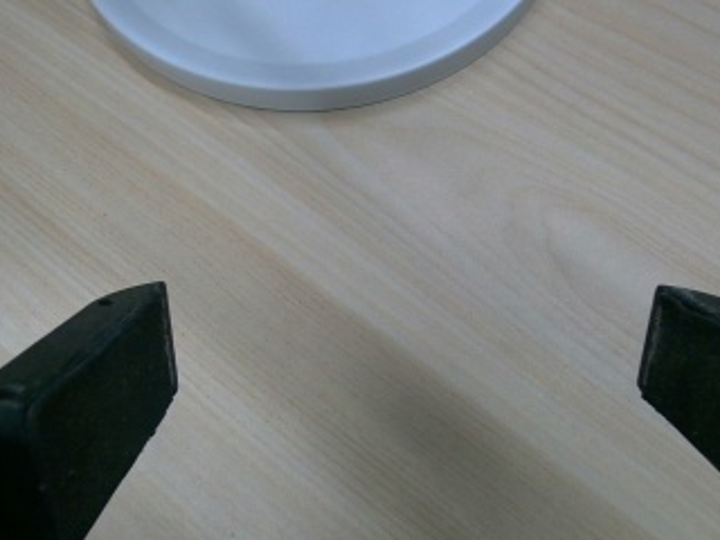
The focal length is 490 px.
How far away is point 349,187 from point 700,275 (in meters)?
0.123

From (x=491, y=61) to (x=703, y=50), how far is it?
8.1 cm

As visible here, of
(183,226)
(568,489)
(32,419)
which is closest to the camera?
(32,419)

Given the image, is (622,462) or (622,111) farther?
(622,111)

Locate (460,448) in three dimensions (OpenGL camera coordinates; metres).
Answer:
(0.031, -0.055, -0.150)

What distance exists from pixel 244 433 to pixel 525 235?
113mm

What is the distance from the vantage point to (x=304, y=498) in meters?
0.148

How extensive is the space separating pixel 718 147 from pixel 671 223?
36mm

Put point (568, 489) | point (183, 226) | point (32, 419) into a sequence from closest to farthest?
point (32, 419)
point (568, 489)
point (183, 226)

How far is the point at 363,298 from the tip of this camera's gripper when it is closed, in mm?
52

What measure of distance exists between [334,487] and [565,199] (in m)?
0.123

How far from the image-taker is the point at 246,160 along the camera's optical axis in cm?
17.8

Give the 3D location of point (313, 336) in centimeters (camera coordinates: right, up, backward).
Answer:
(-1.5, -2.2, -16.1)

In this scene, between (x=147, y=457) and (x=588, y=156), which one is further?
(x=588, y=156)

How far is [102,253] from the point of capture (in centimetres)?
17.1

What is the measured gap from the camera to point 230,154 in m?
0.179

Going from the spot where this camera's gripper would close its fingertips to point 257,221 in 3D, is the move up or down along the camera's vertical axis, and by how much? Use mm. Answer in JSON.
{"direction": "up", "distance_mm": 23}

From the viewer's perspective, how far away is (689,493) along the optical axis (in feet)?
0.476

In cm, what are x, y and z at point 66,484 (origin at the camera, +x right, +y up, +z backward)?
(-3.8, -2.7, -6.2)

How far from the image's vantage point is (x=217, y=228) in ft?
0.563

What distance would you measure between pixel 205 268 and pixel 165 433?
5.4 centimetres

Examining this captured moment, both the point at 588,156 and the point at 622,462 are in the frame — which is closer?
the point at 622,462

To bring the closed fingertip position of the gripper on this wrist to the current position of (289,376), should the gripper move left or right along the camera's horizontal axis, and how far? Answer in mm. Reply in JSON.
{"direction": "left", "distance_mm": 32}

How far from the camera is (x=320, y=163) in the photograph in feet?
0.581

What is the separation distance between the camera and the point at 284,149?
0.179 metres

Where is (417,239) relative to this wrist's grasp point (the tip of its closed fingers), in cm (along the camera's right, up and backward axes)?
(1.0, 1.7, -5.6)

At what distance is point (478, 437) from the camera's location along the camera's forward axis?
15.1cm
